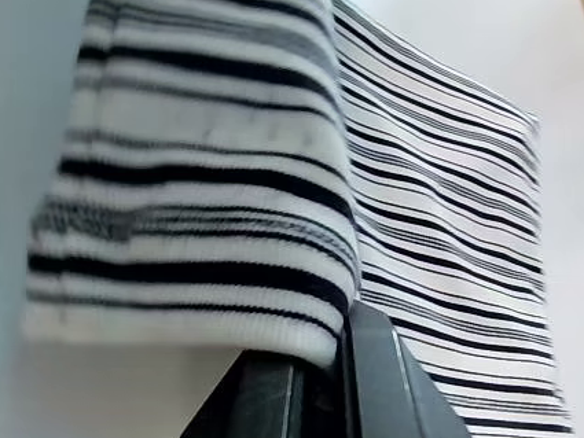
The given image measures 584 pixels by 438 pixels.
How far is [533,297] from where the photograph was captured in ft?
0.763

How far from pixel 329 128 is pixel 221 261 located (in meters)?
0.042

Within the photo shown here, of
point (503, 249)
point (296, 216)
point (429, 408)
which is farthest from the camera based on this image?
point (503, 249)

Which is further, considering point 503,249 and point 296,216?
point 503,249

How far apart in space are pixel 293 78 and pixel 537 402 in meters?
0.201

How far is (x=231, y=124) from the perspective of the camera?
9.5 cm

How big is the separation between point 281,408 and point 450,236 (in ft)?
0.531

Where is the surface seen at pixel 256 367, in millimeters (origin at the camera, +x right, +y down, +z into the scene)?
(-6, 24, 64)

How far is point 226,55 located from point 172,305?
0.193 feet

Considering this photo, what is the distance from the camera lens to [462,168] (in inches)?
9.34

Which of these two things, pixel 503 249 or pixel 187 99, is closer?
pixel 187 99

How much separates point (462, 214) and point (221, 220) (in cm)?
17.1

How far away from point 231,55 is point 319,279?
5.8 centimetres

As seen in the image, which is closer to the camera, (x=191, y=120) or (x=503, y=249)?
(x=191, y=120)

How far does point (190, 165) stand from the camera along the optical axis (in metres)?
0.090

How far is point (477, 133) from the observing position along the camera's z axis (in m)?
0.263

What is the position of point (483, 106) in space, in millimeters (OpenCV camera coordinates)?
(128, -74, 284)

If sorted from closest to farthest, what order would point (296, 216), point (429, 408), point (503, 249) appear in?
point (429, 408) < point (296, 216) < point (503, 249)

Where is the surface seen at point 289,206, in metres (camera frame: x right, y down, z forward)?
(0.000, -0.002, 0.083)

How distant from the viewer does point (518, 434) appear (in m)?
0.178

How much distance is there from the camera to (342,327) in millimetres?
70

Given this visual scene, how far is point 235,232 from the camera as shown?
0.080 meters

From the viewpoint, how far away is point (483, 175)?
24.7 cm
